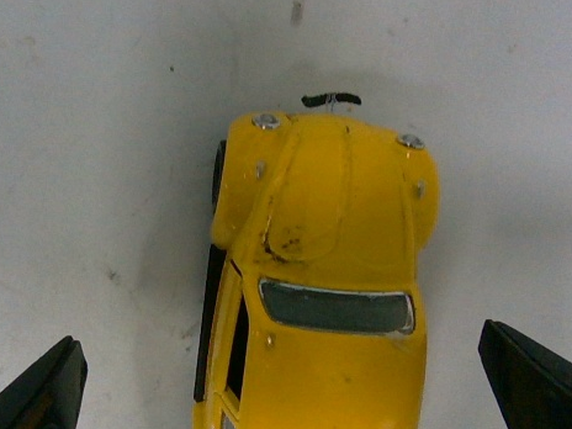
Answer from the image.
the toy at (310, 387) distance (gripper tips)	2.0cm.
